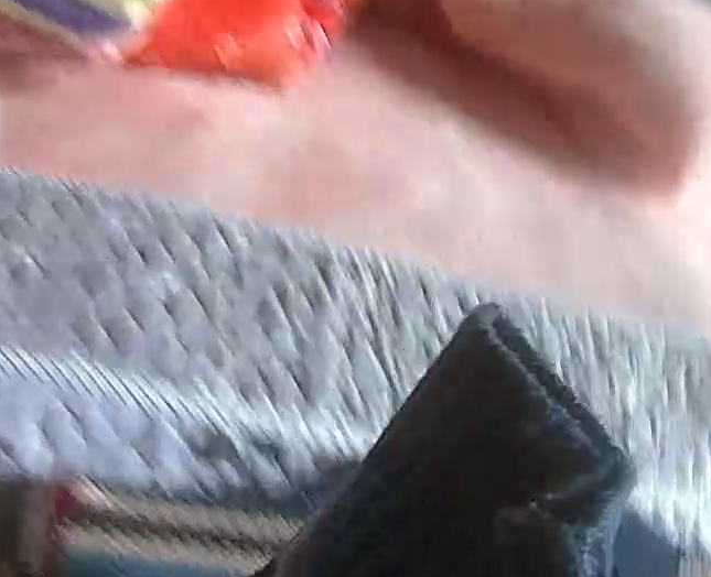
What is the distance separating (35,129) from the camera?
18.20 inches

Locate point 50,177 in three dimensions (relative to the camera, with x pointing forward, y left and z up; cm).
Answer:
(42.6, 21.2, 8.1)

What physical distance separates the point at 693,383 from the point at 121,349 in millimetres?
383

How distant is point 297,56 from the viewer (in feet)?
1.993

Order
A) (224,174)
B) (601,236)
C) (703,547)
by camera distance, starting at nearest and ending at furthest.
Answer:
(703,547), (224,174), (601,236)

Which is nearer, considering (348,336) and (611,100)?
(348,336)

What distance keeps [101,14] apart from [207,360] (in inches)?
10.80

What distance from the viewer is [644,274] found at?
0.545m

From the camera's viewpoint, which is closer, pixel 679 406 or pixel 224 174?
pixel 679 406

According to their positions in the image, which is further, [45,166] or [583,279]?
[583,279]

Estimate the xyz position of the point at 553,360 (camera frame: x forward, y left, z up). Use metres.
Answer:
(0.421, -0.128, -0.046)

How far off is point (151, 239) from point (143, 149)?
10.9 cm

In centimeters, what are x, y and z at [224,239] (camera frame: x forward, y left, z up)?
(42.4, 8.4, 3.2)

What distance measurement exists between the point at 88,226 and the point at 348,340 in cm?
18.1

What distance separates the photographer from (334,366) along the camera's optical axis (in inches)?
14.47

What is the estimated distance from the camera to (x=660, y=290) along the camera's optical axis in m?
0.533

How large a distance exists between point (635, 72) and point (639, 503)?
452mm

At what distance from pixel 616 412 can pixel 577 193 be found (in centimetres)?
28.5

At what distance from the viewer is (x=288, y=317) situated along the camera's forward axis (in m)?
0.386

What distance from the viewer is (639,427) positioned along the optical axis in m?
0.393

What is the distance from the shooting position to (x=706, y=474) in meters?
0.373

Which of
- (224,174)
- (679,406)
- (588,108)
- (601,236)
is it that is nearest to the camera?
(679,406)

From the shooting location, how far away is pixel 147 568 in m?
0.251
